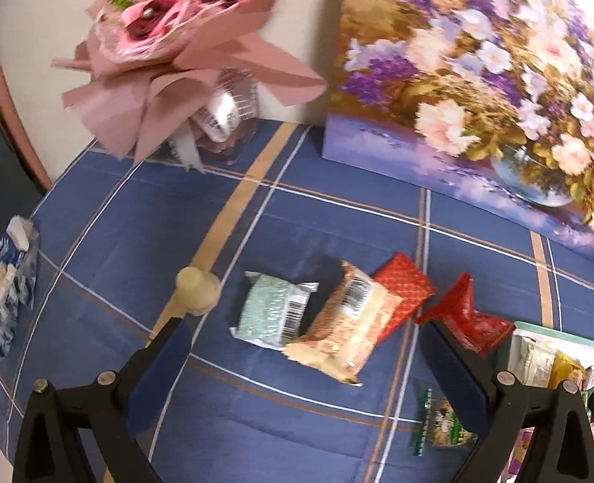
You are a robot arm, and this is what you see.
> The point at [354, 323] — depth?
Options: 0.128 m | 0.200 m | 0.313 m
0.200 m
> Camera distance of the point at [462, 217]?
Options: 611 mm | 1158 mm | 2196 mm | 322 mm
322 mm
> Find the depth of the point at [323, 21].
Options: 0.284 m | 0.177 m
0.284 m
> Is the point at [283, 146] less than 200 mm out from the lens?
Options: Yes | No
No
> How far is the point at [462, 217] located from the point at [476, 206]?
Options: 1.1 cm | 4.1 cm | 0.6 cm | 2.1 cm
4.1 cm
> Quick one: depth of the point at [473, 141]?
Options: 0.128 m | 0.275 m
0.275 m
